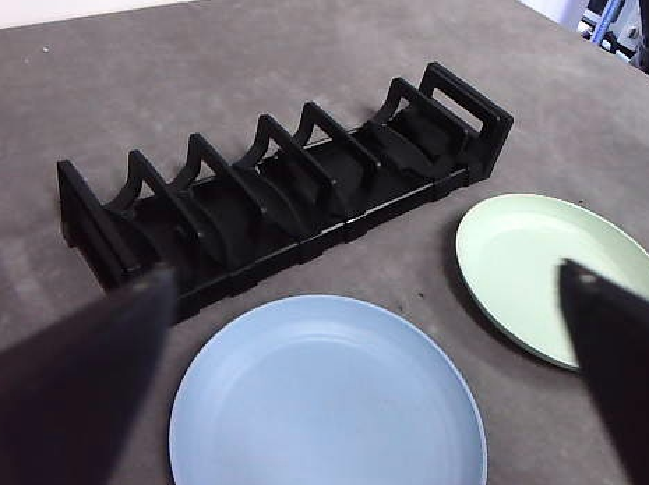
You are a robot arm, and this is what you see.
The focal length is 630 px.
What is the separation between the fingertips and the blue plate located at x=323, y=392? [cm]
Answer:
Around 33.5 cm
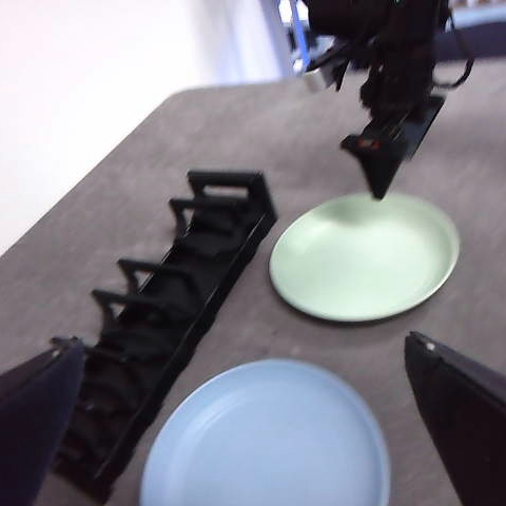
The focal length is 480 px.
What is the separation between the fingertips and the green plate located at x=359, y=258? [cm]
Answer:
Around 43.7 cm
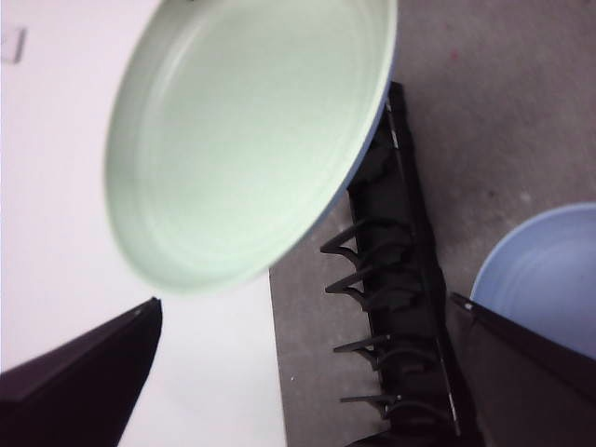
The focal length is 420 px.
What is the separation between the fingertips and the black plate rack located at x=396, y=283? [cm]
Answer:
Around 33.2 cm
